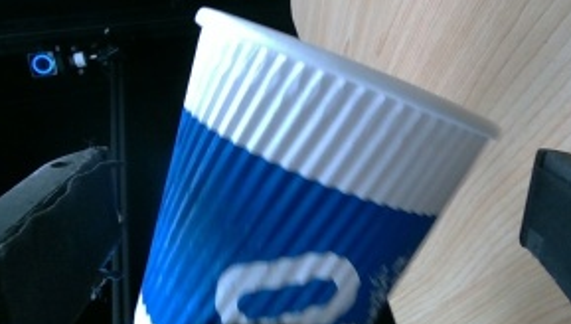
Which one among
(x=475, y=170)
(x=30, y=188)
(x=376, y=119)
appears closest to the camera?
(x=376, y=119)

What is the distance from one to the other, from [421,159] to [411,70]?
0.772 feet

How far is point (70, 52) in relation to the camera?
1241mm

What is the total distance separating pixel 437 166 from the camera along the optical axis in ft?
0.237

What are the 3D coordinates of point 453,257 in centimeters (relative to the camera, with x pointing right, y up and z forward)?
(10.7, -6.1, 27.6)

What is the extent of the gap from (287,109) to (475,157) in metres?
0.036

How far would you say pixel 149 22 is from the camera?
1.274m

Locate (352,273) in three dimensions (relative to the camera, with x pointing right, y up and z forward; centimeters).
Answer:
(1.2, -2.0, 7.7)

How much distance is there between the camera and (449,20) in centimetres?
23.6

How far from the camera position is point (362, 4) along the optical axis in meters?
0.350

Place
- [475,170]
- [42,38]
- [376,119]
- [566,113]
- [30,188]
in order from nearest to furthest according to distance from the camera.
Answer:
[376,119], [30,188], [566,113], [475,170], [42,38]

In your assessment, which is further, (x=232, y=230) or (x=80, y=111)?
(x=80, y=111)

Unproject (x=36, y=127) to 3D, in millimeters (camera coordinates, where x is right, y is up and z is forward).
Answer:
(-729, 102, 1246)

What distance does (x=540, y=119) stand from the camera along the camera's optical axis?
0.184 m

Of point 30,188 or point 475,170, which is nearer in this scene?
point 30,188

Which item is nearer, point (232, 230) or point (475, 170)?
point (232, 230)

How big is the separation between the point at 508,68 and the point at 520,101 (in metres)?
0.017

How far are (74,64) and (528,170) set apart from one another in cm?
132.3

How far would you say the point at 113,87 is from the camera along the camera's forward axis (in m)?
1.214

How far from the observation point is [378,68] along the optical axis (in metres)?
0.339

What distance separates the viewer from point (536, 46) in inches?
7.03

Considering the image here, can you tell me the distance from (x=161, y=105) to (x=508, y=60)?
1149 mm

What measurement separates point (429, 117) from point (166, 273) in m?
0.068
